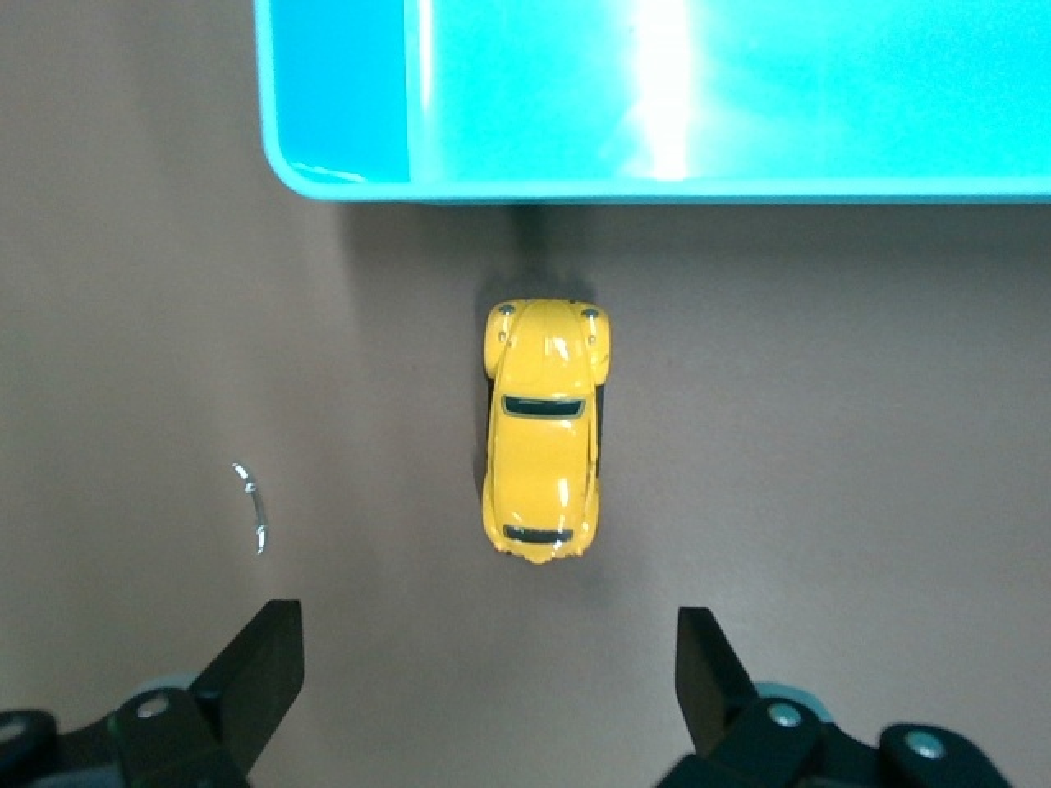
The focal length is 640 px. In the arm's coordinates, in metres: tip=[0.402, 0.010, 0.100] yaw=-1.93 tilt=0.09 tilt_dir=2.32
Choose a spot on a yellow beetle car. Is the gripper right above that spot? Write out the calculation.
Yellow beetle car: at (546, 343)
Where the gripper would land: (512, 530)
Gap right in the image ≈ 0.013 m
Gap up in the image ≈ 0.070 m
Image right, in the arm's axes = (cos(yaw), sin(yaw)) = (cos(-1.93), sin(-1.93)) = (-0.352, -0.936)
Image up, in the arm's axes = (-sin(yaw), cos(yaw)) = (0.936, -0.352)
Move = gap right × image right + gap up × image up = 0.013 × (-0.352, -0.936) + 0.070 × (0.936, -0.352) = (0.061, -0.037) m
Target = tip + move = (0.402, 0.010) + (0.061, -0.037) = (0.463, -0.027) m
Distance to move = √(0.061² + (-0.037)²) = 0.071 m
Lined up (within 0.02 m)? 0.071 ≥ 0.02, so no
